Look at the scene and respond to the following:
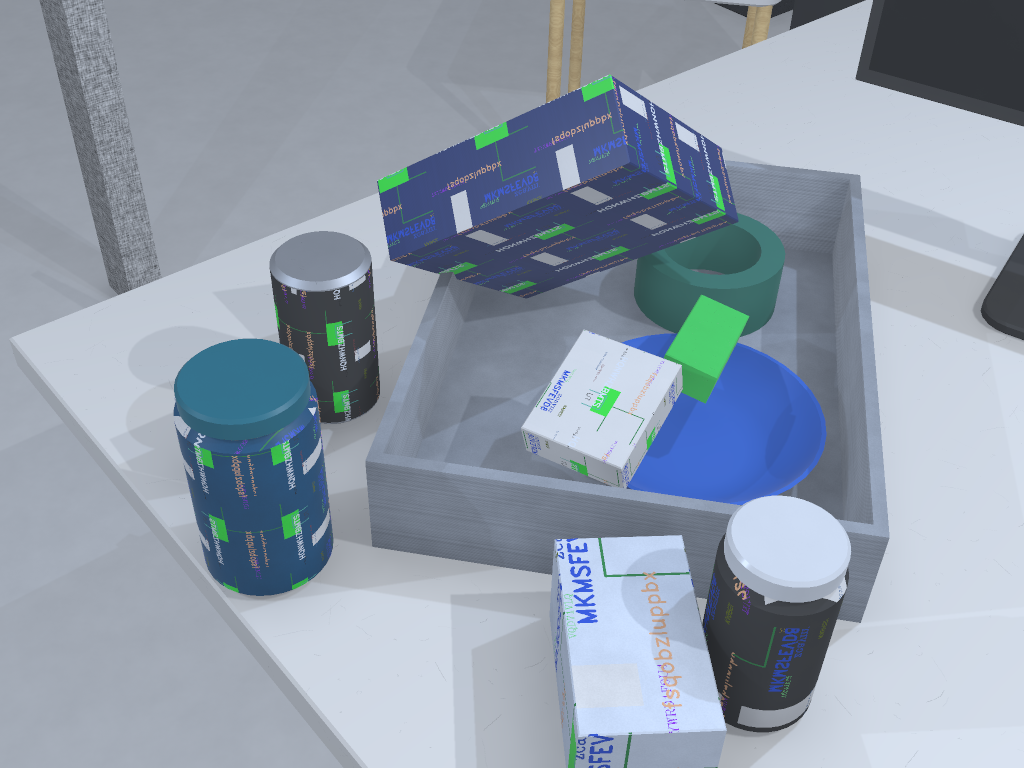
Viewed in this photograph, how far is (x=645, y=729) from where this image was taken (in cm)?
56.4

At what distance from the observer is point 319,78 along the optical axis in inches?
111.16

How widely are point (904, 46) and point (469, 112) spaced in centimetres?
186.8

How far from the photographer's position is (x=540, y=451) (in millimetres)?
744

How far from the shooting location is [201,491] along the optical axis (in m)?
0.653

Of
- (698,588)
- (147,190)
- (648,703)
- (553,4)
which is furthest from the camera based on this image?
(147,190)

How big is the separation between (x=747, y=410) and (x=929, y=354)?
173 millimetres

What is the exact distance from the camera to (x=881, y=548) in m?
0.658

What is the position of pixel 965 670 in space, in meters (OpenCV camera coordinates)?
(0.260, 0.165, 0.676)

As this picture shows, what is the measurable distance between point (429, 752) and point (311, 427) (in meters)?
0.186

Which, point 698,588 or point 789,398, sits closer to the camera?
point 698,588

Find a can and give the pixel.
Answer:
[329, 319]

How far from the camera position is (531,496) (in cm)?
68.3

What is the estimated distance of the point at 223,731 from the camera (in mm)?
1463

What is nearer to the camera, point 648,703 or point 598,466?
point 648,703

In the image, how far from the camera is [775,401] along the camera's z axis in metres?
0.819

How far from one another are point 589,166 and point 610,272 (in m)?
0.258

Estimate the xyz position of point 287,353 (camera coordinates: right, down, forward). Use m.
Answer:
(-0.125, -0.017, 0.656)
